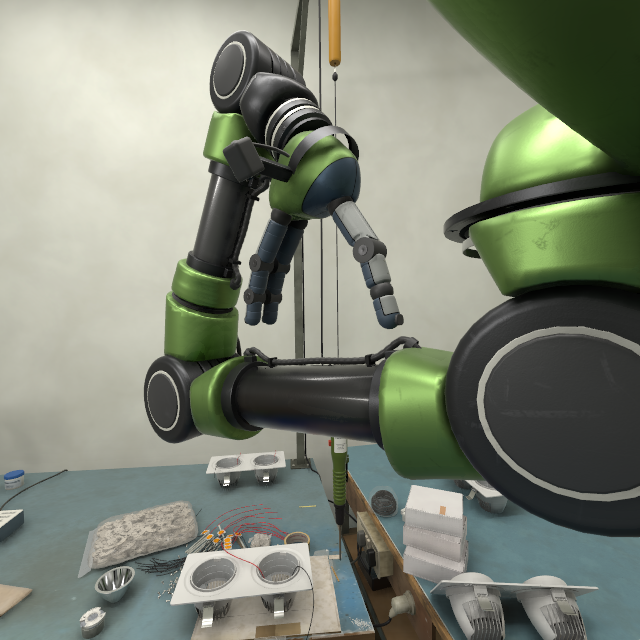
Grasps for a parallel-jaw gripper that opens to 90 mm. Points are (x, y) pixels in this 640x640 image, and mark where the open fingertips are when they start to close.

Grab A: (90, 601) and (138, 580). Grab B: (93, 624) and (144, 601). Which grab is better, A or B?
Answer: A

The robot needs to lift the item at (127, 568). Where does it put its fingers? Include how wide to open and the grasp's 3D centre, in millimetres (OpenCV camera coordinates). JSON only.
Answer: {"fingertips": [[90, 602], [139, 583]], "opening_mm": 90, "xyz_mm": [-432, 577, 726]}

